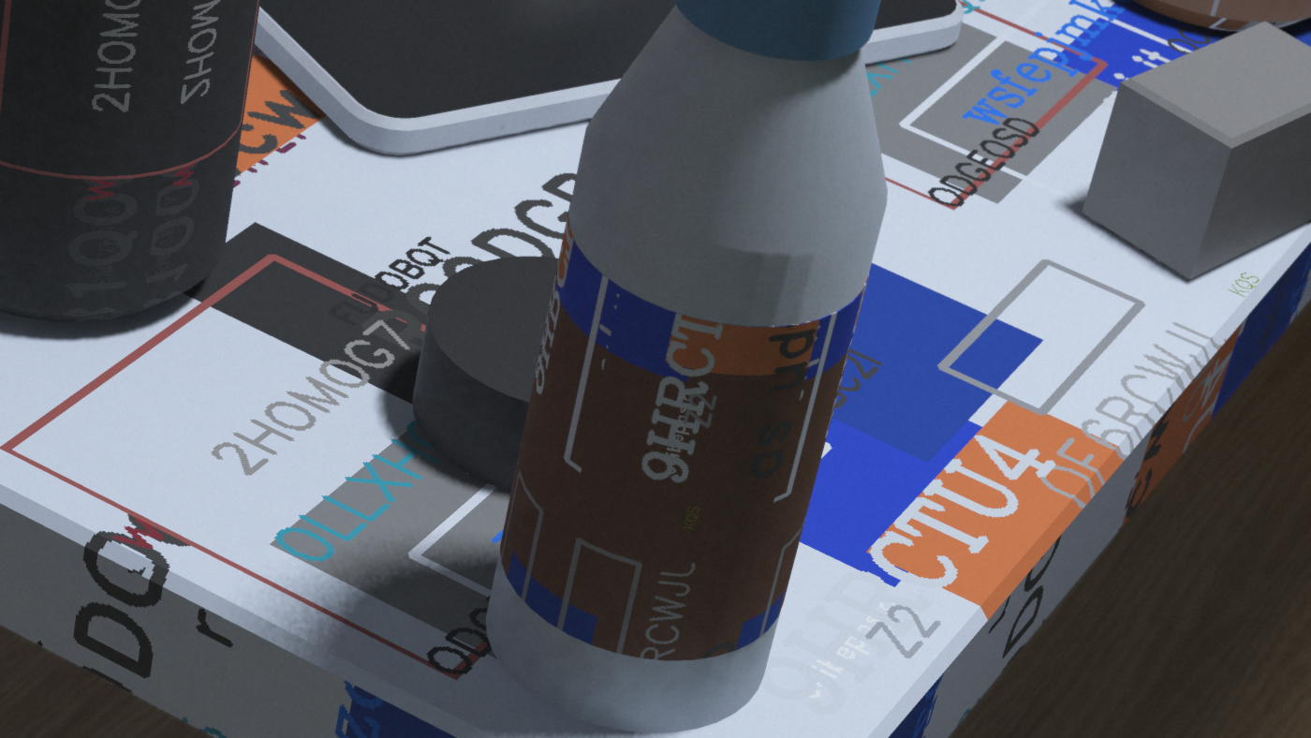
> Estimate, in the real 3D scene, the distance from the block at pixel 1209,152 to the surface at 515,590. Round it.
8 in
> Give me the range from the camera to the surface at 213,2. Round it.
24 in
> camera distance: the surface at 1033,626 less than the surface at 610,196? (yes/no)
No
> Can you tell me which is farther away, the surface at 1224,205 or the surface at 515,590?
The surface at 1224,205
